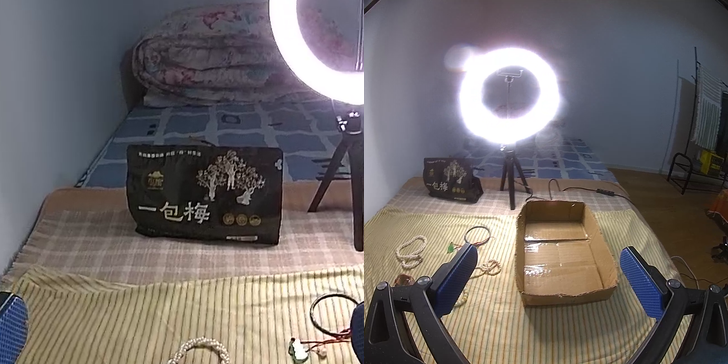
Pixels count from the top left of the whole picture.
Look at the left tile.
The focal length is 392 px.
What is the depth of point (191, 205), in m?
0.590
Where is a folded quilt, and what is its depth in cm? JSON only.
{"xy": [210, 54], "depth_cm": 122.7}
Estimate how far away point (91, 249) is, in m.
0.602
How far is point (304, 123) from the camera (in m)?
1.099
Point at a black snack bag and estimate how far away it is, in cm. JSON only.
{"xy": [206, 196], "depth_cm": 58.1}
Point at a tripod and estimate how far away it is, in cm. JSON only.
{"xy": [357, 173], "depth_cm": 54.9}
